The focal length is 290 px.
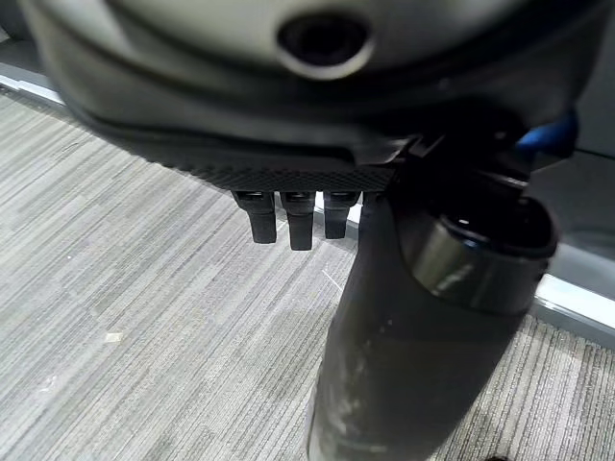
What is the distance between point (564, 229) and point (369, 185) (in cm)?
52.8

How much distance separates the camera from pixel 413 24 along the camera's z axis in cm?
4.0

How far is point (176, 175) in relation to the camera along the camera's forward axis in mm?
874

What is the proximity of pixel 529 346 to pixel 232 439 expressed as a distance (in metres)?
0.516

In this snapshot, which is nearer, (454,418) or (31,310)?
(454,418)

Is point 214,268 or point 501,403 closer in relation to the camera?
point 501,403

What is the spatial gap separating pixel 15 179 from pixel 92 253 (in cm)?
60.1

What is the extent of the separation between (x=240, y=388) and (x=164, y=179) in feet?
2.173

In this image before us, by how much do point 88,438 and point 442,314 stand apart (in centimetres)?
70.2

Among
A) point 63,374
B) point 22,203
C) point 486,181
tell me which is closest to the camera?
point 486,181

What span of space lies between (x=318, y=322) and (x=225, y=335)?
0.611 feet

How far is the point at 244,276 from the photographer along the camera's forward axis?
639mm

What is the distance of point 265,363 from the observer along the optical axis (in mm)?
531

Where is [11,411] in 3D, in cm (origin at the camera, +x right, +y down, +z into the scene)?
(-60.4, 32.9, 54.6)

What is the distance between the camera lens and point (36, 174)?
39.44 inches

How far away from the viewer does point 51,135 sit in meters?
1.137

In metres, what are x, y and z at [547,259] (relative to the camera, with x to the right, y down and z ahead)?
(0.042, 0.003, 0.054)

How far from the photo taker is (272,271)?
0.634 meters

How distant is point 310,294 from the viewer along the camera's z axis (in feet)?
1.940

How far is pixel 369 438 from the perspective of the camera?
0.076m

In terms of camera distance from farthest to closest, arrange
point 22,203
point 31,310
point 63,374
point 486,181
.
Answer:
point 22,203 > point 31,310 > point 63,374 > point 486,181

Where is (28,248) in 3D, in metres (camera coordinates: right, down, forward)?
(-0.814, 0.016, 0.799)
